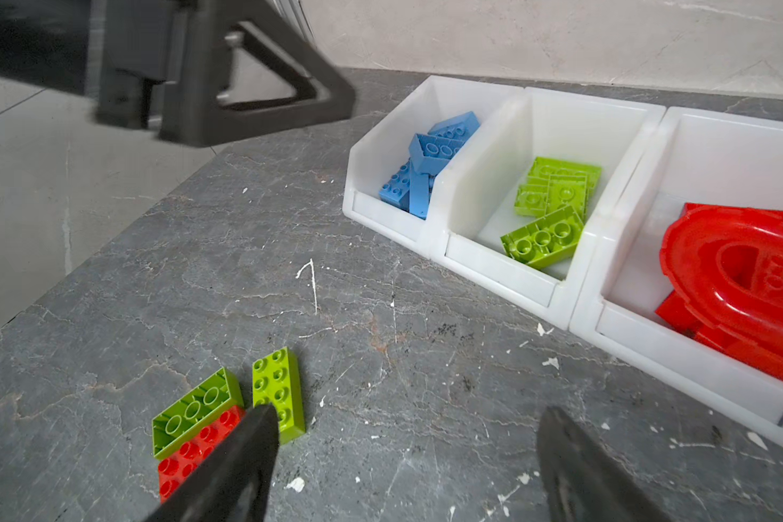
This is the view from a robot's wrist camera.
1. In the photo, does the lime green brick at (539, 244) appear to the left of the hand?
(1) Yes (2) No
2
2. In the photo, does the blue brick at (432, 151) appear to the left of the hand?
(1) No (2) Yes
1
3. How far is the lime green brick at (539, 244) in front of your fingers, counting only the gripper's forward direction?
(1) 31.1 centimeters (2) 18.8 centimeters
2
4. Is the blue brick at (432, 151) beyond where the jaws end up after a 20 centimeters advance along their pointing direction?
(1) No (2) Yes
2
